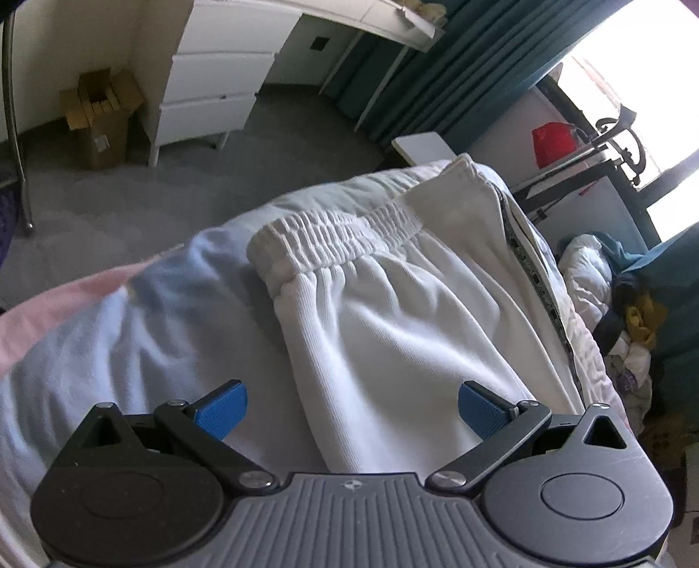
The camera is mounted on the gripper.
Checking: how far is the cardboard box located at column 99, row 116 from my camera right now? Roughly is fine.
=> 68 cm
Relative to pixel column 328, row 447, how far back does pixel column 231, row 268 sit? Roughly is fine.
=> 5 cm
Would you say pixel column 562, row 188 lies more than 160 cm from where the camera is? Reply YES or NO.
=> NO
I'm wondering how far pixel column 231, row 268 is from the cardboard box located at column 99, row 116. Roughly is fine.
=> 95 cm
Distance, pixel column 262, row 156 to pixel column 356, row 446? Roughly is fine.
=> 132 cm
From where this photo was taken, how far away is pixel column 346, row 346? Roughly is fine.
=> 20 cm
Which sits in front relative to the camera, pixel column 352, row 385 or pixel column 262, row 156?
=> pixel column 352, row 385
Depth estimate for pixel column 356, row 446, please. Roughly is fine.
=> 17 cm
